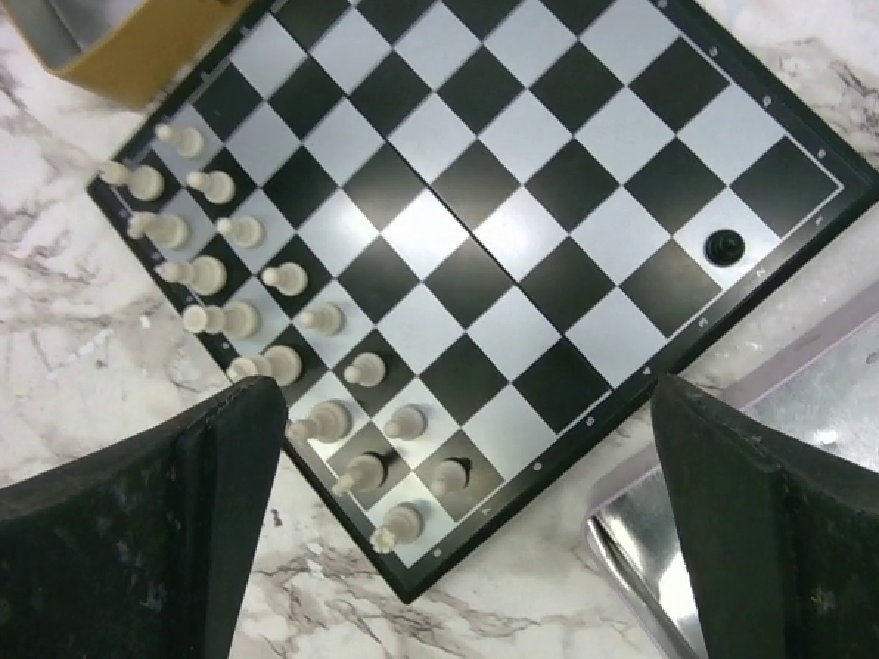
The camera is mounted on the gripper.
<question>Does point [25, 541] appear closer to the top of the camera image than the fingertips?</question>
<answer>no</answer>
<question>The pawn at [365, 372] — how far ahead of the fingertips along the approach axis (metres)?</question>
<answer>0.086</answer>
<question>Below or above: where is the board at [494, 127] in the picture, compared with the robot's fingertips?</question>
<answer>above</answer>
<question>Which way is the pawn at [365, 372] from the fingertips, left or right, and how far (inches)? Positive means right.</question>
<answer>-2.0</answer>
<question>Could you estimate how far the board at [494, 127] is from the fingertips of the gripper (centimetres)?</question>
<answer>18.1</answer>
